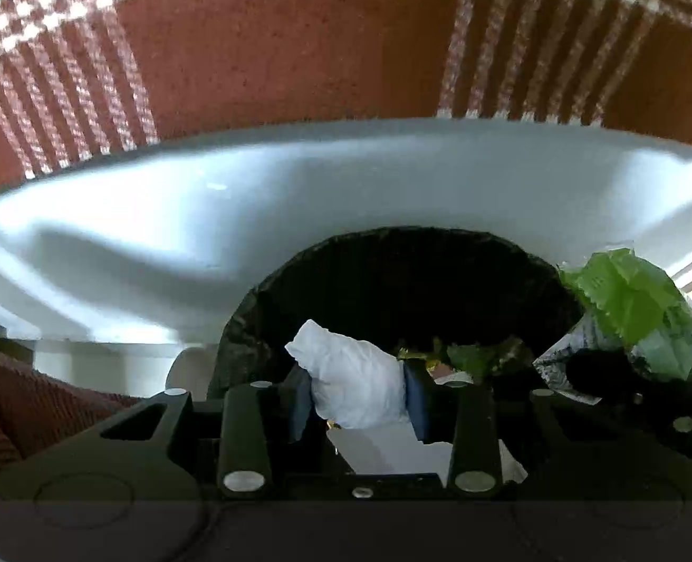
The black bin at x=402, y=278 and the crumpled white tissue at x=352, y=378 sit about 20 cm from each other.
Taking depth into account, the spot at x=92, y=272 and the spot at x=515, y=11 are 47 cm apart.
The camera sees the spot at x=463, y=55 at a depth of 13 cm.
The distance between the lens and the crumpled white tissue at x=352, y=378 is 13 cm.
